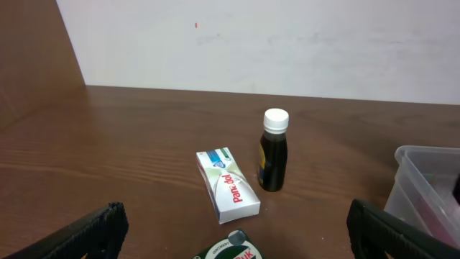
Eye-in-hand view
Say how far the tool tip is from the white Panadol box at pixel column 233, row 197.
The gap is 18.8 cm.
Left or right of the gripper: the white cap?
Right!
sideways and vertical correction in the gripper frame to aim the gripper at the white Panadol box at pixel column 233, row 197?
The gripper should go 0.3 cm to the right and 12.1 cm down.
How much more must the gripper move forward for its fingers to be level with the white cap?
Still 18.5 cm.
